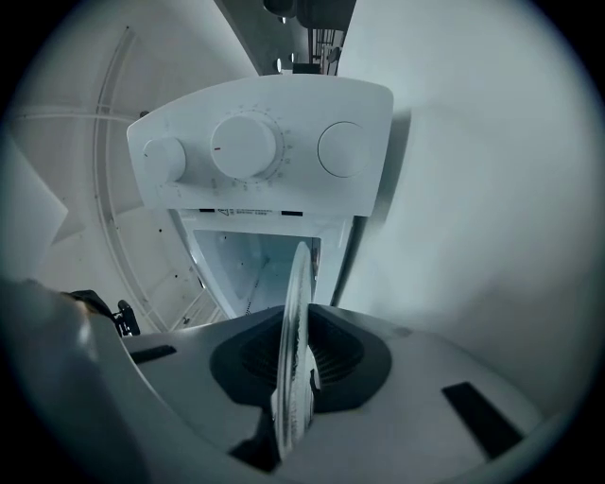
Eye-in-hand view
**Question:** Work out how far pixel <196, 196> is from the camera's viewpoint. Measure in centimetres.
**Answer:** 10.2

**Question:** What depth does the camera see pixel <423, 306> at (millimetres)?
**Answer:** 62

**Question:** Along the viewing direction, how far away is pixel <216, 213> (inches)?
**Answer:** 5.9

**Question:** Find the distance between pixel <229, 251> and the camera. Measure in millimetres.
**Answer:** 300

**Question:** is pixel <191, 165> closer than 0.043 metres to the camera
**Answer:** No

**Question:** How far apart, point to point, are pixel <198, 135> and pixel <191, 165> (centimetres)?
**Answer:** 2.5

